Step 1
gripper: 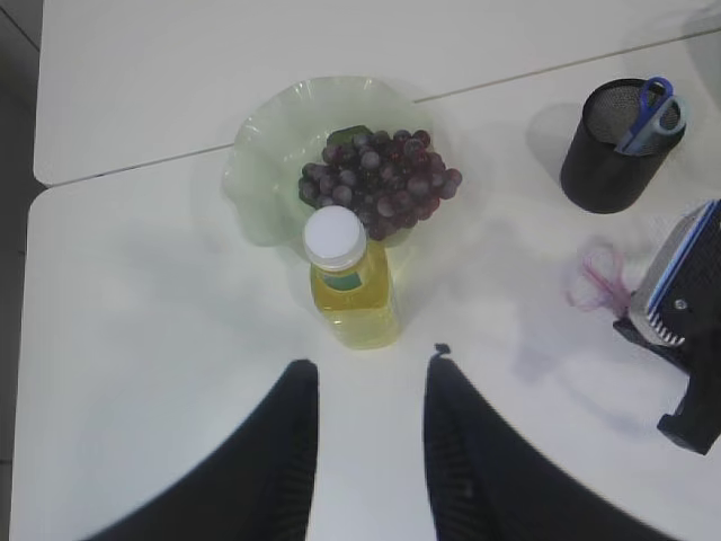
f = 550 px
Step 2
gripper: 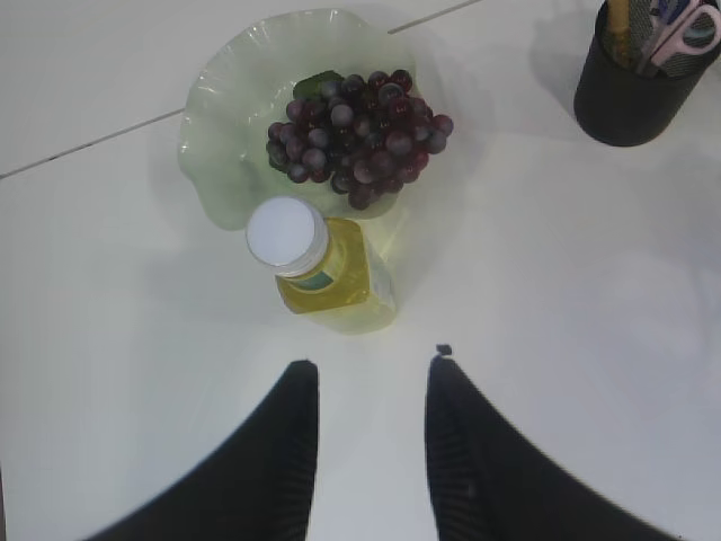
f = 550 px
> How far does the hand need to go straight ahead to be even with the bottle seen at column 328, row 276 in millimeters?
Roughly 196 mm.
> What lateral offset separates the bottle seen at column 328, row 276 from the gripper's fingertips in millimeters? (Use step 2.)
Left: 23 mm.
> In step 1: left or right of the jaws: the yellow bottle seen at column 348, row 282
Left.
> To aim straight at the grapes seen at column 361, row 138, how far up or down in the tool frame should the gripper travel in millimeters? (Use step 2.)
Up: 4 mm.
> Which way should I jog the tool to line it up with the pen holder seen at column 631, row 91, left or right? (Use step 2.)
Right.
